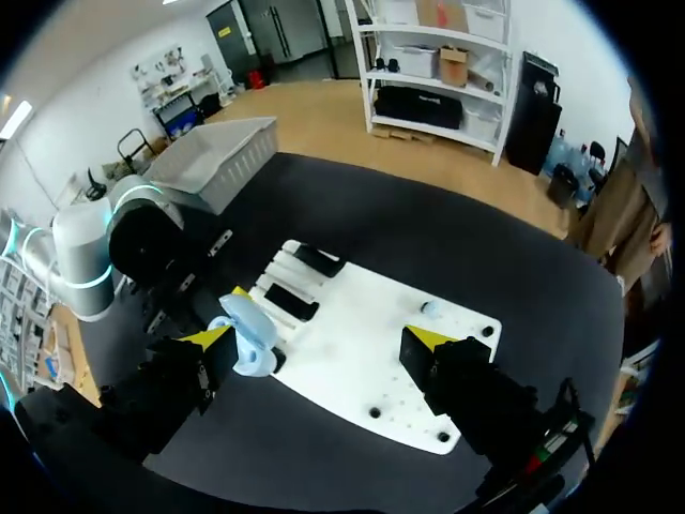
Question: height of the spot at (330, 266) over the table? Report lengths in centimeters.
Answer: 2.4

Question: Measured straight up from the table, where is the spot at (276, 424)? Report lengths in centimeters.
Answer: 0.0

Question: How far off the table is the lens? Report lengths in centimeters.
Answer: 24.6

